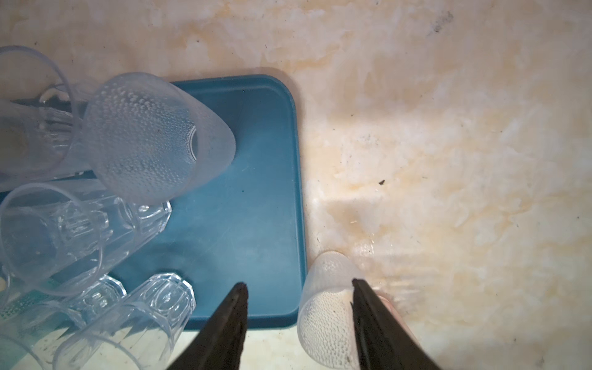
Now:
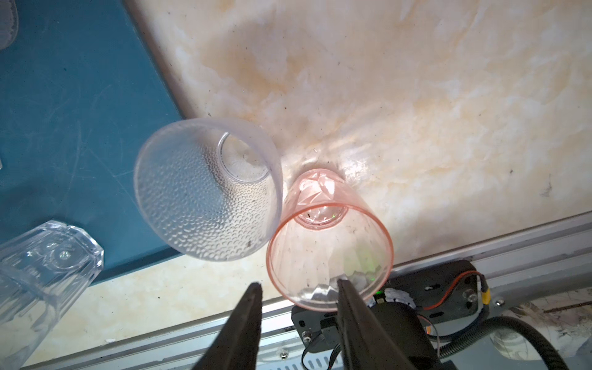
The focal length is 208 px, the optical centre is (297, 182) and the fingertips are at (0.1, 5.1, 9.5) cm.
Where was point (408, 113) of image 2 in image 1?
[448, 279]
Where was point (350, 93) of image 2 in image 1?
[414, 256]
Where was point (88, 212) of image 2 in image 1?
[202, 275]
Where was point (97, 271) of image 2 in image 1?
[186, 320]
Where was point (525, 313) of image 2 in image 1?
out of view
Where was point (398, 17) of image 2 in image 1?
[454, 224]
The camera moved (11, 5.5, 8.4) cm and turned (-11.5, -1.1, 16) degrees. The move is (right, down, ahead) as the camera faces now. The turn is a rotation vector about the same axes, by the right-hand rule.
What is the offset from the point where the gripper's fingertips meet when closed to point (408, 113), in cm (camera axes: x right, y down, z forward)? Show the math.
Match in image 1: (448, 279)
Lens distortion: small, but non-square pixels can throw off triangulation
Estimated depth ≈ 16.8 cm
Right of the camera ≈ 9.0 cm
Down from the camera ≈ -5.2 cm
From the fingertips = (right, down, depth) − fingertips = (9.0, -5.2, 16.8) − (0.1, 5.1, 9.5) = (8.9, -10.3, 7.3) cm
Between the fingers? no
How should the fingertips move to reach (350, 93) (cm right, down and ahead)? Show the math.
Match in image 1: (414, 256)
Lens distortion: small, but non-square pixels can throw off triangulation
Estimated depth ≈ 16.2 cm
Right of the camera ≈ 4.2 cm
Down from the camera ≈ -6.5 cm
From the fingertips = (right, down, depth) − fingertips = (4.2, -6.5, 16.2) − (0.1, 5.1, 9.5) = (4.1, -11.6, 6.7) cm
Between the fingers? no
